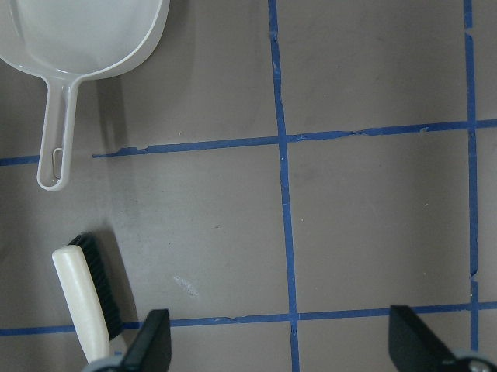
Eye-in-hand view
[request] Tell me whether the jaws would still fall short of the handle @ (56, 151) once pushed 600 mm along their axis.
(1) Yes (2) No
[reply] (2) No
[request] what correction lines the end effector up with the handle @ (56, 151)? horizontal and vertical
(1) 230 mm left; 69 mm down (2) 230 mm left; 69 mm up (3) 230 mm right; 69 mm down (4) 230 mm right; 69 mm up
[reply] (2) 230 mm left; 69 mm up
